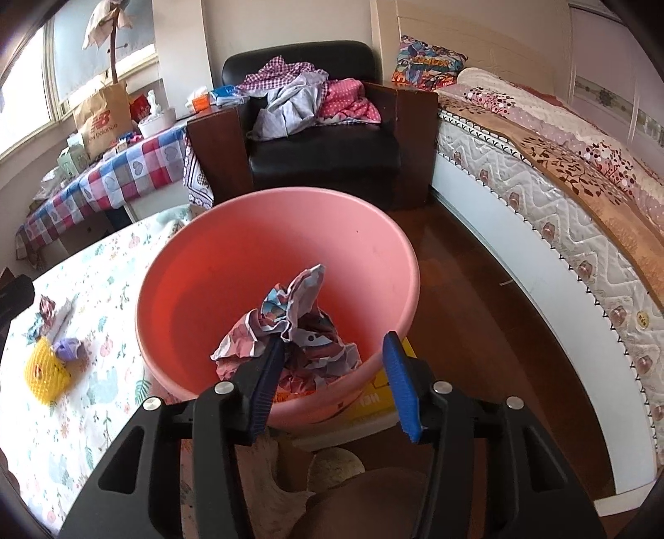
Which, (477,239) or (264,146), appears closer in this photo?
(264,146)

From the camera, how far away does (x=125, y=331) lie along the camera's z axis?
190mm

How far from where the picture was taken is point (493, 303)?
29.95 inches

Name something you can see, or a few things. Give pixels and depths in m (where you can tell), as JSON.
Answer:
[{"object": "black armchair", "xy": [324, 145], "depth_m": 0.850}, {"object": "purple scrap", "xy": [69, 348]}, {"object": "crumpled printed paper", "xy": [291, 328], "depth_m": 0.109}, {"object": "bed", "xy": [560, 174]}, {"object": "pink basin", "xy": [291, 232], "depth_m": 0.277}]

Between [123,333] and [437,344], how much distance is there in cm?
73.6

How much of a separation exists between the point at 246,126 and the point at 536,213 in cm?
99.6

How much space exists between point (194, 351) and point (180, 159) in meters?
0.86

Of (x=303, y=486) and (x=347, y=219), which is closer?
(x=347, y=219)

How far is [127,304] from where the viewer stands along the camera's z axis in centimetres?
21.4

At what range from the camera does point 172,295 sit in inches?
8.03

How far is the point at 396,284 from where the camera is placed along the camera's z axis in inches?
7.93

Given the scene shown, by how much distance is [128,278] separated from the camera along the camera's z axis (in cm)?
24.2

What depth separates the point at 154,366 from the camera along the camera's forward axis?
124mm

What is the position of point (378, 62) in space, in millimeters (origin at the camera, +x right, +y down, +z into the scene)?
(252, -1185, 1058)

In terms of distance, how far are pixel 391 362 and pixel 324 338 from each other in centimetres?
3.2

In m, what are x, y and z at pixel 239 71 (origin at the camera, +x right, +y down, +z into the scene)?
(-0.473, -1.020, 0.924)

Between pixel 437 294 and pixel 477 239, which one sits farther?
pixel 477 239

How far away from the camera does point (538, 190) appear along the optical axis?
514 millimetres
